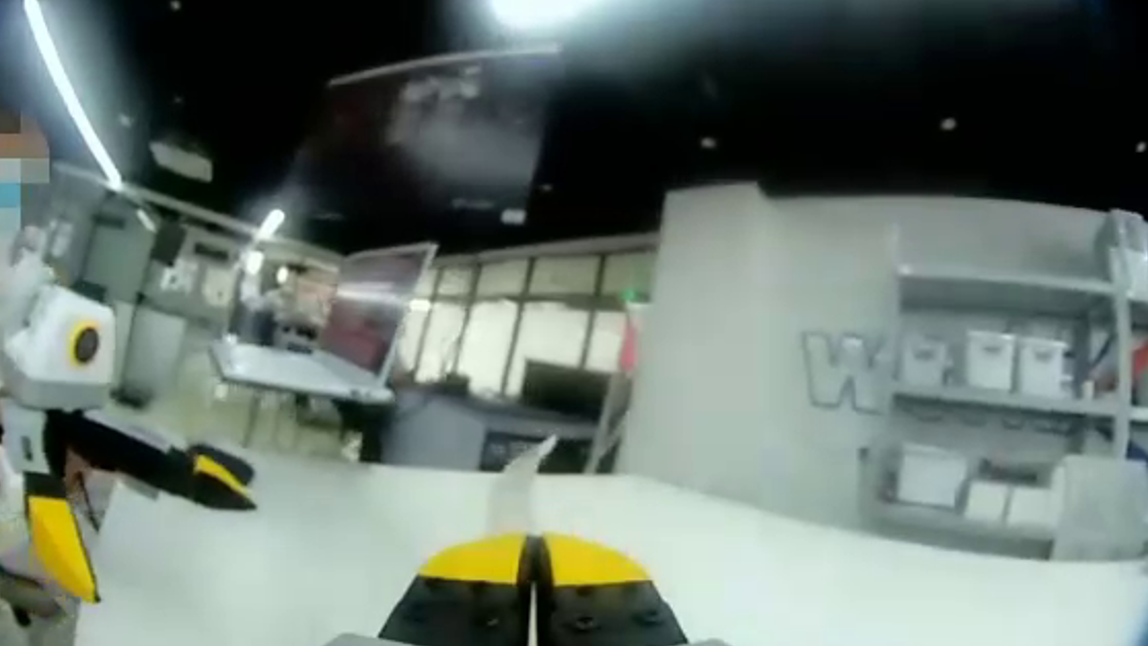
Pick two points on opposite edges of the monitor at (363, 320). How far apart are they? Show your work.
True size ≈ 21.6 cm
Endpoints: (348, 362), (391, 250)
Size in the image = √((391 - 348)² + (362 - 250)²) = 120 px
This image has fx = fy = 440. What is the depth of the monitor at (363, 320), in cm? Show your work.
Distance from the camera = focal length · true size / size in the image = 440 · 21.6 / 120 = 79.2 cm
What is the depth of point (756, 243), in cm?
263.8
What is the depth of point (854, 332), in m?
2.13
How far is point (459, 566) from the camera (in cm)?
8.6
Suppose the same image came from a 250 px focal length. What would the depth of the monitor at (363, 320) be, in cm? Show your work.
Distance from the camera = focal length · true size / size in the image = 250 · 21.6 / 120 = 45.0 cm
